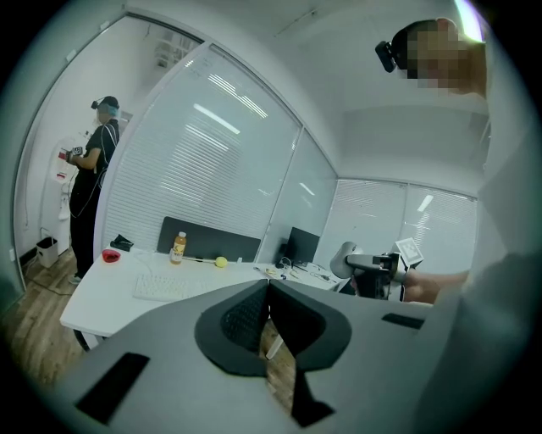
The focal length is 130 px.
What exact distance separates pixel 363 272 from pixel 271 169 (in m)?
1.035

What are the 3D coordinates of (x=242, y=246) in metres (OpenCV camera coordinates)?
(-0.219, 0.235, 1.027)

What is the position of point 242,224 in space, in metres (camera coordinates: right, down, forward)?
(-0.214, 0.051, 1.013)

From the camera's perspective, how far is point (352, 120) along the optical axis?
6.591ft

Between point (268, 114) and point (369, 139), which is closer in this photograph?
point (268, 114)

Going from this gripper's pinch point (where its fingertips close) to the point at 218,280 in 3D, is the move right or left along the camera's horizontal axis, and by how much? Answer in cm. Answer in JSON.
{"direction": "left", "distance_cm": 30.4}

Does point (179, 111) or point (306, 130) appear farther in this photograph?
point (306, 130)

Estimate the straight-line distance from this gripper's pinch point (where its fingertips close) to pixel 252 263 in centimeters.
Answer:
110.7

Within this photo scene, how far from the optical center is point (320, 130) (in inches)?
58.86

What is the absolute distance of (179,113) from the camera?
1.797 ft

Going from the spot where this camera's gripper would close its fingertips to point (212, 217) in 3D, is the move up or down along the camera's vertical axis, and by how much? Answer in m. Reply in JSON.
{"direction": "up", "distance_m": 0.056}

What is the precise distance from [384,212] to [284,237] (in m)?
1.493

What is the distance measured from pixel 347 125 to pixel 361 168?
1.138 metres

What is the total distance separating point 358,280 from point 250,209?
0.891 metres

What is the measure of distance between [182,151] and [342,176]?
7.429 ft

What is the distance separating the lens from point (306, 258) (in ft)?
4.852

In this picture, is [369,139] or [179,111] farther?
[369,139]

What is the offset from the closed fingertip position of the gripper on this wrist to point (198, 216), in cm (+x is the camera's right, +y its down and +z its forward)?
(-47.0, -6.2, 66.5)

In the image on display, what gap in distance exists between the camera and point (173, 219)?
0.659m

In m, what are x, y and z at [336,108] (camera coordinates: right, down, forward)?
(1.216, -1.984, 1.725)

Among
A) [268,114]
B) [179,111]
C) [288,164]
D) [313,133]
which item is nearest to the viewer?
[179,111]

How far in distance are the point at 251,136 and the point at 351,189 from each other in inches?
70.42

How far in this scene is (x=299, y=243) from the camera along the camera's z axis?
52.59 inches

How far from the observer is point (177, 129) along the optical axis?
57.1 centimetres

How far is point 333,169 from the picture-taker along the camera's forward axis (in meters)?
1.881

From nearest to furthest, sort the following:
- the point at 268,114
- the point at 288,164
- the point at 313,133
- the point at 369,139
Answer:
the point at 268,114
the point at 288,164
the point at 313,133
the point at 369,139

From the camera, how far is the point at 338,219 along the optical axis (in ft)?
6.265
